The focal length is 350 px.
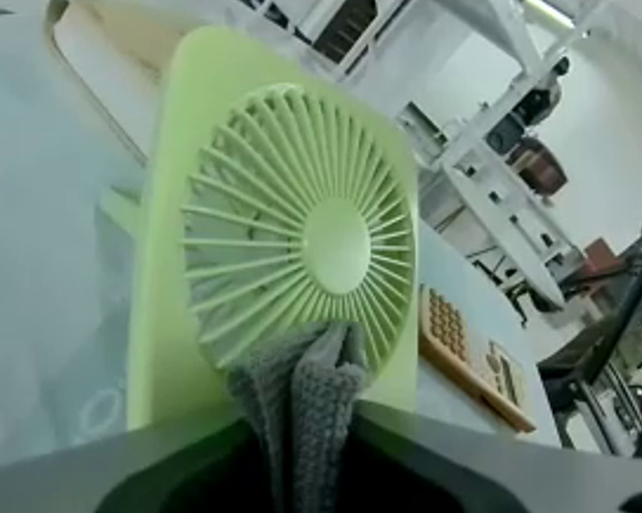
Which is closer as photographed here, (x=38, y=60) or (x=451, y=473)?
(x=451, y=473)

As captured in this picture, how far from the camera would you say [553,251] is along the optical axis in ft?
7.110

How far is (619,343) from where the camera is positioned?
551 millimetres

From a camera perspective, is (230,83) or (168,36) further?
(168,36)

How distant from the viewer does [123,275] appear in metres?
0.149

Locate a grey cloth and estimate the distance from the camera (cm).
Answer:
(305, 426), 8.2 cm

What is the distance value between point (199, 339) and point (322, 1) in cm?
383.3

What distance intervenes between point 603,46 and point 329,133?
17.380 ft

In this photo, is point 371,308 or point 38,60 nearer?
point 371,308

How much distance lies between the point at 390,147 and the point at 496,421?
25.0 centimetres

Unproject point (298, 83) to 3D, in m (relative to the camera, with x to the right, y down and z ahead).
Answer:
(-0.008, -0.063, 0.121)

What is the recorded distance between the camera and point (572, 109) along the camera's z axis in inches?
143.97

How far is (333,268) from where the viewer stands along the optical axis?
0.413 feet

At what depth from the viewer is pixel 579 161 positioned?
3713 mm

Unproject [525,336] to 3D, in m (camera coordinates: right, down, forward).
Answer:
(0.279, 0.113, 0.456)

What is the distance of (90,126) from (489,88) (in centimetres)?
463.8

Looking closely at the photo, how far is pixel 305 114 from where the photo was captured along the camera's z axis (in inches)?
4.73

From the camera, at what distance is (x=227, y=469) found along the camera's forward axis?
73 millimetres
